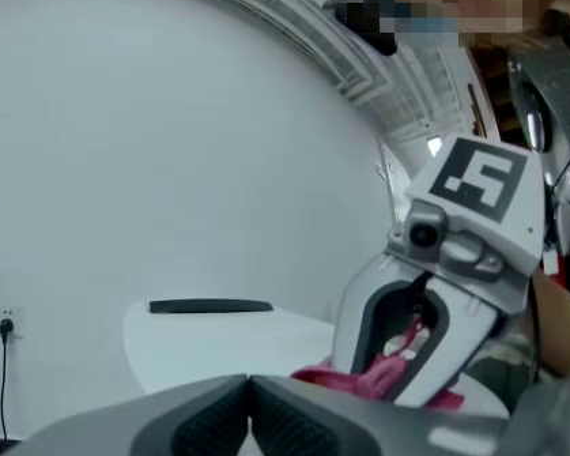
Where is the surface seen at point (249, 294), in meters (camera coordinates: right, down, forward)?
(-0.131, 0.254, 0.747)

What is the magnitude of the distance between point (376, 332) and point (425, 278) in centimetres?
5.2

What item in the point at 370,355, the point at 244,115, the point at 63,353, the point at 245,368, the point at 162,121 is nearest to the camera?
the point at 370,355

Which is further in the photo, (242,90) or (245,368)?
(242,90)

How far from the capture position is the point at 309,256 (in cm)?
105.1

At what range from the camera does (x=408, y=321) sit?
0.463 feet

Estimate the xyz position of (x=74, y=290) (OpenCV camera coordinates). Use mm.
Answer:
(-550, 139, 350)

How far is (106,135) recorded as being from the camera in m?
0.52

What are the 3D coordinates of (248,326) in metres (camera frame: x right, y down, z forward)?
(-0.061, 0.171, 0.328)

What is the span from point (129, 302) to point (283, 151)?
3.321 ft

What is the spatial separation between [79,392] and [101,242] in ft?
1.43

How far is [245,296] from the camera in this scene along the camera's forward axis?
0.73 meters

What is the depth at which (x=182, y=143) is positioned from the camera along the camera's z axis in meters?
0.72

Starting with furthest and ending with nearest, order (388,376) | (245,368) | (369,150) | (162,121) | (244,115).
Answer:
(369,150), (244,115), (162,121), (245,368), (388,376)

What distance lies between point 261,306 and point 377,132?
9.460 ft

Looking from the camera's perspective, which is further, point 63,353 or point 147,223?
point 147,223

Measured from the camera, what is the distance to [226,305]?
0.41 m

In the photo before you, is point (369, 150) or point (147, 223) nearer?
point (147, 223)

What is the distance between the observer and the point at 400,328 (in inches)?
5.56

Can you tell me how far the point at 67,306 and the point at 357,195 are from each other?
1793 mm

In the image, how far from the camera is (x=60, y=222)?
369 millimetres

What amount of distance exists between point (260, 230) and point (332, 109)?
1.52m

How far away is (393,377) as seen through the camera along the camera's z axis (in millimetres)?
91
